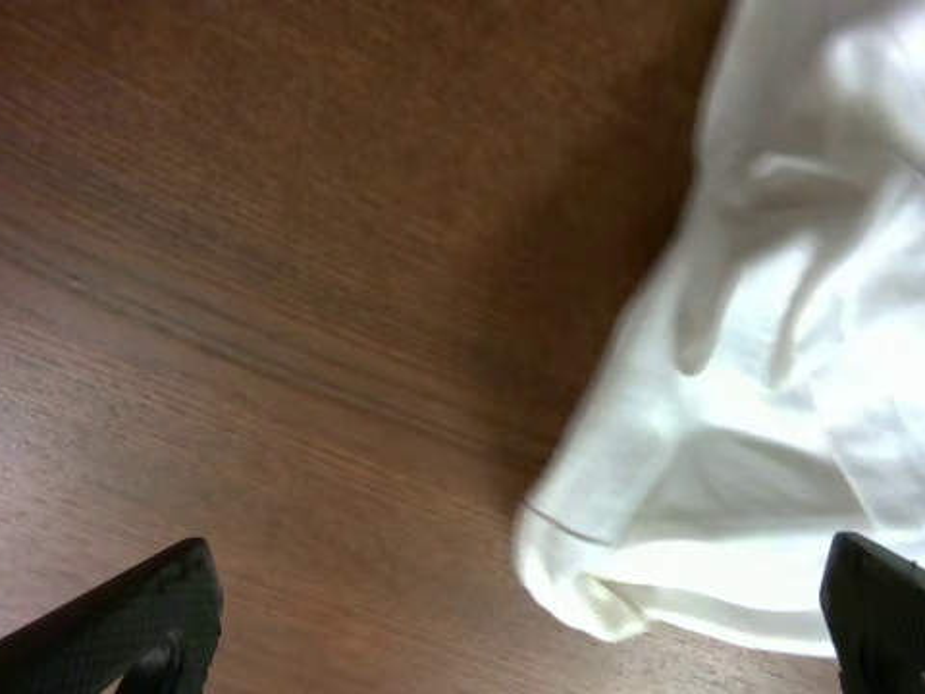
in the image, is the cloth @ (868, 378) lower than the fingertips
no
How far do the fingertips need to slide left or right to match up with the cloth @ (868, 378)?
93 mm to the right
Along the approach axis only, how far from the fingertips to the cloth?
77 mm
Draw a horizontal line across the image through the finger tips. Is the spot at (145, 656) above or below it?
below
